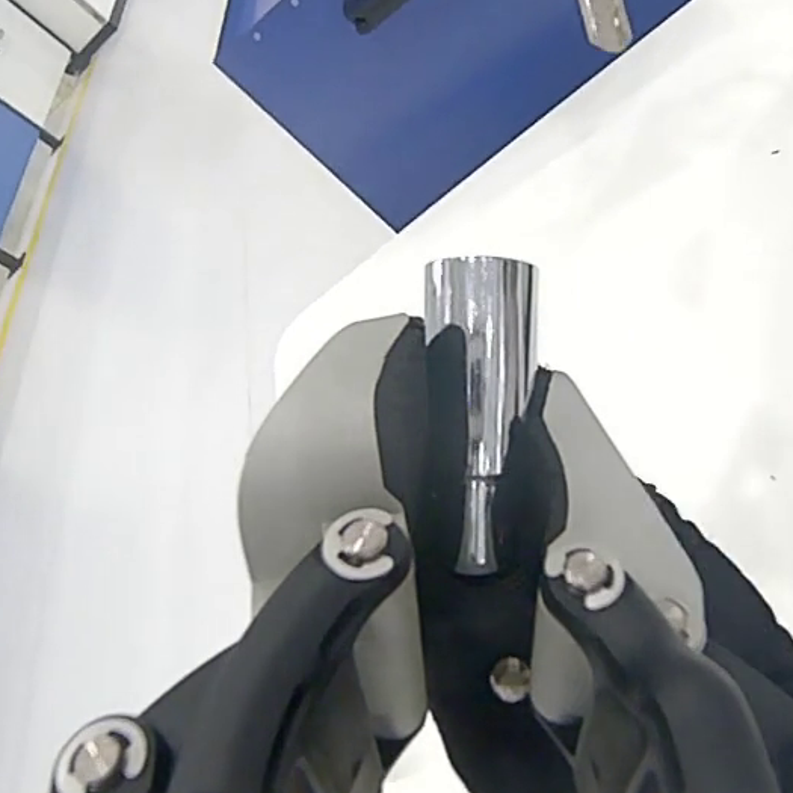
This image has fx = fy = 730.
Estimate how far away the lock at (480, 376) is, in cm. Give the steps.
Physical span ≈ 4.9 cm
Edge pixels: (480, 256), (480, 573)
Apparent span = 573 - 256 = 317 px
Distance from the camera = focal length × physical span / apparent span = 730 × 4.9 / 317 = 11.3 cm
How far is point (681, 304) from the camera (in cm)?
49.2
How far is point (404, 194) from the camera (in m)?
0.807
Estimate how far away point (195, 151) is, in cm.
315.3
